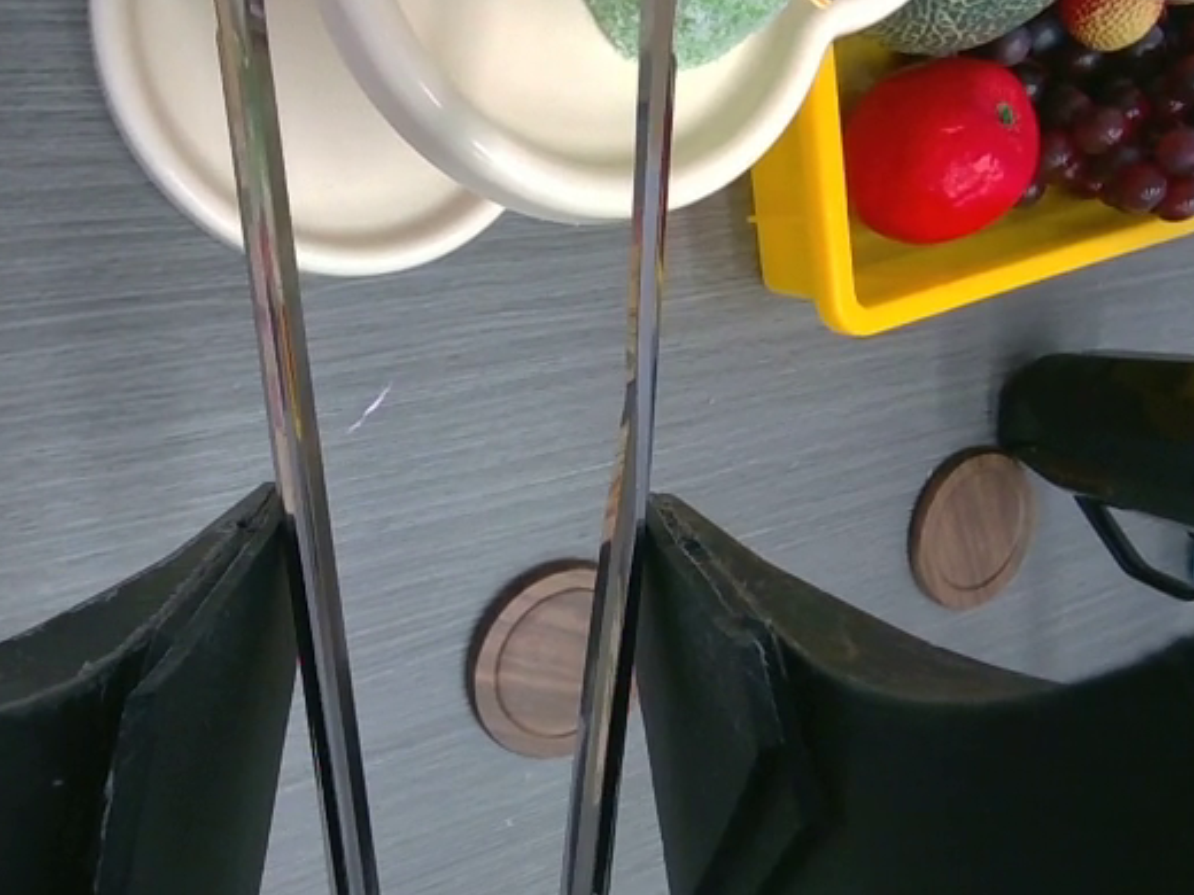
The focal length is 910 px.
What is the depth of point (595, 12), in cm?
21.4
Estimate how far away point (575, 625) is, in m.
0.40
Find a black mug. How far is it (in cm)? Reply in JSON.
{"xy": [1123, 430], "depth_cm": 42.0}
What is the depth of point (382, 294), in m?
0.34
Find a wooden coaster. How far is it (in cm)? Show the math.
Location: (972, 528)
Edges: (934, 600), (1007, 455)
Apparent size = √((1007 − 934)² + (600 − 455)²) = 162 px
Real size ≈ 8.9 cm
Depth = focal length × real size ÷ apparent size = 910 × 8.9 ÷ 162 = 50.0 cm
